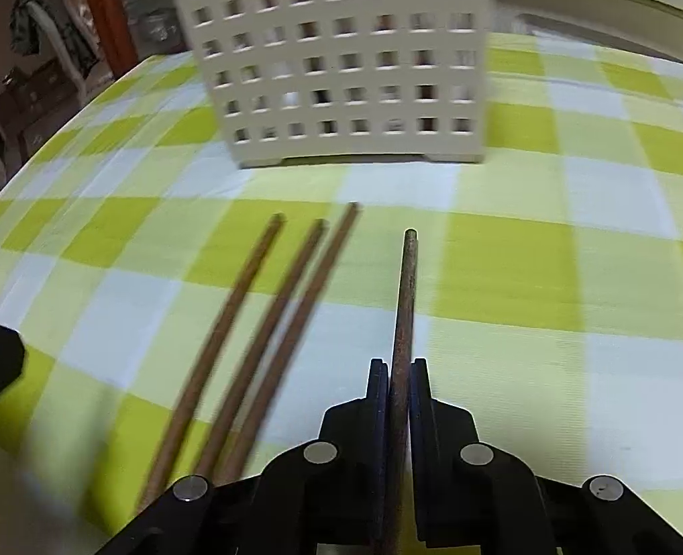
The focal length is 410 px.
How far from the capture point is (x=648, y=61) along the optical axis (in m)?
0.28

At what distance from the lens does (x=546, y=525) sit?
0.05m

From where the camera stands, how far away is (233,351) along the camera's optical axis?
0.15 m

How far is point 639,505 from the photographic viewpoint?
0.164 feet

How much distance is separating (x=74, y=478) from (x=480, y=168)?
24.0 centimetres

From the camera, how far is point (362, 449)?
78mm

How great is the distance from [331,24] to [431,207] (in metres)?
0.10

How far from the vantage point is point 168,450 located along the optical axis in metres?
0.13

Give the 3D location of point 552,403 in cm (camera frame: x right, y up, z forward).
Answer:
(6.8, -4.2, 11.9)

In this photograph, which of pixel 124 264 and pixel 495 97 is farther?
pixel 495 97

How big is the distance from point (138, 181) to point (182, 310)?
0.14 metres

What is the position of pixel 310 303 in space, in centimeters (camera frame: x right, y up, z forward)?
(-1.2, -1.0, 16.2)

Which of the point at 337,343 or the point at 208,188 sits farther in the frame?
the point at 208,188

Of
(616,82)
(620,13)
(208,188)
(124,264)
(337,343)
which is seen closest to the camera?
(337,343)

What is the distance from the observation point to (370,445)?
0.08m

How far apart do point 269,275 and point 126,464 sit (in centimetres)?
10.0

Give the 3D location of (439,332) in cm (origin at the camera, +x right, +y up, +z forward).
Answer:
(3.5, -2.0, 14.5)

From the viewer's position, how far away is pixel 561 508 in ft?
0.20

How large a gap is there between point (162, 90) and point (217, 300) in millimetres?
328

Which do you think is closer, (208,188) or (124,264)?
(124,264)

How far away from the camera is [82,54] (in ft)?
5.67

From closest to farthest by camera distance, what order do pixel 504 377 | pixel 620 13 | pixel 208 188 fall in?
pixel 504 377, pixel 208 188, pixel 620 13

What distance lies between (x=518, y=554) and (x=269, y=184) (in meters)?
0.21
